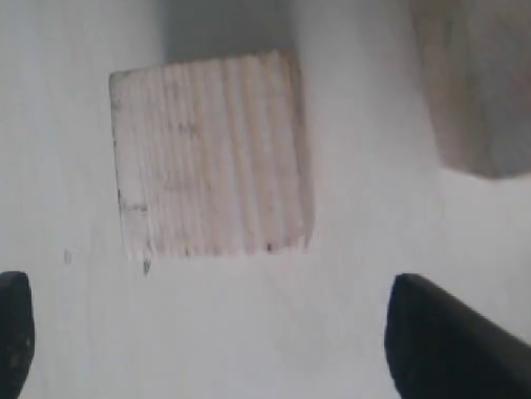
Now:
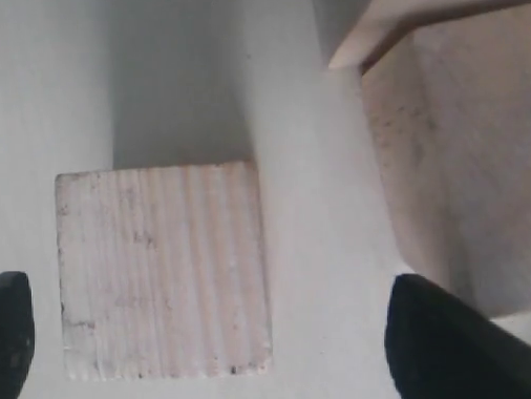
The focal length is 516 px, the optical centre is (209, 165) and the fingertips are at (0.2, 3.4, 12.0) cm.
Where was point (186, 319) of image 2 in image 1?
[227, 202]
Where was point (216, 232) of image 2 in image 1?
[253, 120]
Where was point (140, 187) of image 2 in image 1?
[183, 80]
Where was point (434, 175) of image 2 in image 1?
[462, 45]
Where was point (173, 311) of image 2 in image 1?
[215, 194]
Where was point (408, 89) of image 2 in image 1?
out of view
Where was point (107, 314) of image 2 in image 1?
[157, 198]
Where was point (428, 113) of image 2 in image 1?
out of view
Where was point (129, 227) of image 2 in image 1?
[174, 118]
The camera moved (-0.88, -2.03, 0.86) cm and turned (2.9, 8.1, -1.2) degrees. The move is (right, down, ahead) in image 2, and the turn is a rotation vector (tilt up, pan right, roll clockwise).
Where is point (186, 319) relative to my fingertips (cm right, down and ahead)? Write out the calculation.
In image 1: (227, 202)
Lens distortion: small
With the camera's turn undone = (227, 202) rotated by (-2.9, -8.1, 1.2) degrees = (153, 228)
Parallax in y = 228 - 319 = -91 px
Pixels from centre = 228 - 165 = 63 px
Depth = (focal length * move down - pixels from centre * move ahead) / parallax = (516 * (-2.03) - 63 * 0.86) / (-91) = (-1047.48 - 54.18) / (-91) = -1101.66 / (-91) = 12.1 cm
Right of the camera = (x - centre x) * depth / focal length = (186 - 209) * 12.1 / 516 = -0.5 cm
Down from the camera = (y - centre y) * depth / focal length = (319 - 165) * 12.1 / 516 = 3.6 cm
From the fingertips = (right, down, depth) - fingertips = (-0.5, 3.6, 12.1) - (0.2, 3.4, 12.0) = (-0.7, 0.2, 0.1) cm
Between the fingers? yes
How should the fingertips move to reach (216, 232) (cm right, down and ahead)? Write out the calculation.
In image 1: (253, 120)
Lens distortion: small
With the camera's turn undone = (253, 120) rotated by (-2.9, -8.1, 1.2) degrees = (181, 146)
Parallax in y = 146 - 232 = -86 px
Pixels from centre = 146 - 165 = -19 px
Depth = (focal length * move down - pixels from centre * move ahead) / parallax = (516 * (-2.03) - (-19) * 0.86) / (-86) = (-1047.48 - (-16.34)) / (-86) = -1031.14 / (-86) = 12.0 cm
Right of the camera = (x - centre x) * depth / focal length = (216 - 209) * 12.0 / 516 = 0.2 cm
Down from the camera = (y - centre y) * depth / focal length = (232 - 165) * 12.0 / 516 = 1.6 cm
From the fingertips = (right, down, depth) - fingertips = (0.2, 1.6, 12.0) - (0.2, 3.4, 12.0) = (0.0, -1.8, 0.0) cm
Between the fingers? maybe
